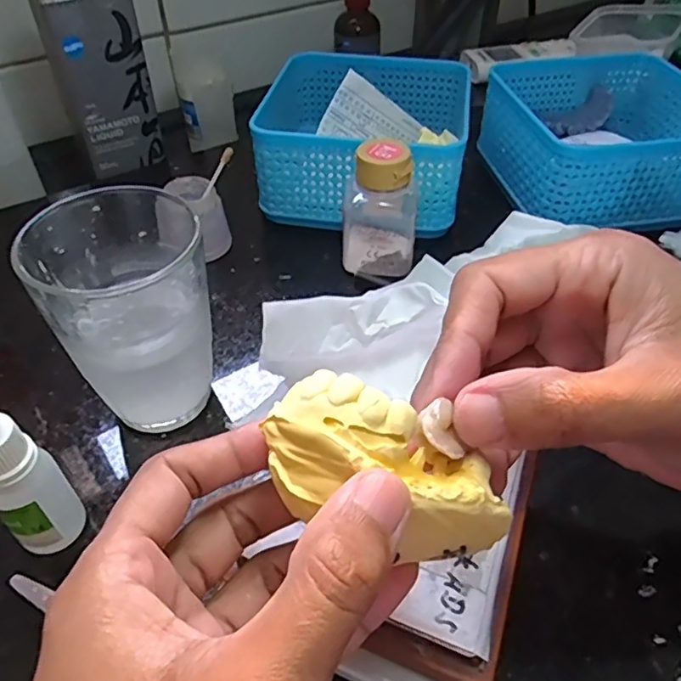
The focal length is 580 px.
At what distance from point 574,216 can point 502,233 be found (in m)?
0.05

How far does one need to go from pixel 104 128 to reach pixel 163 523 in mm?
339

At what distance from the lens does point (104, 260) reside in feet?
0.83

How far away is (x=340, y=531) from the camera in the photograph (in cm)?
12.4

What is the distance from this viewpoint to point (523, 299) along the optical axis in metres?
0.17

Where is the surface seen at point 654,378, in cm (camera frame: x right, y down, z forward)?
(8.0, 1.0, 14.7)

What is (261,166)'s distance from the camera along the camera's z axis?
35.8 cm

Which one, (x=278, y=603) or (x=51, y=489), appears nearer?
(x=278, y=603)

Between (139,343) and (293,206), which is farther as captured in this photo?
(293,206)

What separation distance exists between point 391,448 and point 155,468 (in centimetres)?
7.2

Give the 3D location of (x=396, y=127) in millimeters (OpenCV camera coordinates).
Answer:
(40, -151, 410)

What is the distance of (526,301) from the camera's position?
17.1 centimetres

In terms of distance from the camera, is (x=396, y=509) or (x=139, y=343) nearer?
(x=396, y=509)

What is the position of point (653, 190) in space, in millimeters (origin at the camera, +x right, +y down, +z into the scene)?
(192, -92, 355)

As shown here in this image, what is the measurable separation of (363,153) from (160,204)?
116 mm

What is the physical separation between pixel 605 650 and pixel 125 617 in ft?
0.54

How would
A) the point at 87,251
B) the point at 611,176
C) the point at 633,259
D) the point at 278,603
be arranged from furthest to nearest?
the point at 611,176, the point at 87,251, the point at 633,259, the point at 278,603

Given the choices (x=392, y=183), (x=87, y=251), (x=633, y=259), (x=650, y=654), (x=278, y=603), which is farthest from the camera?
(x=392, y=183)

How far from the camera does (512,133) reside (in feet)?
1.25

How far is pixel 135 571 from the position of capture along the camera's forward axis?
0.464 ft

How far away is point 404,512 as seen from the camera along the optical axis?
136 millimetres

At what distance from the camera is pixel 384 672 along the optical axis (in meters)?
0.19

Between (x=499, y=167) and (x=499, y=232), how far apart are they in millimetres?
78
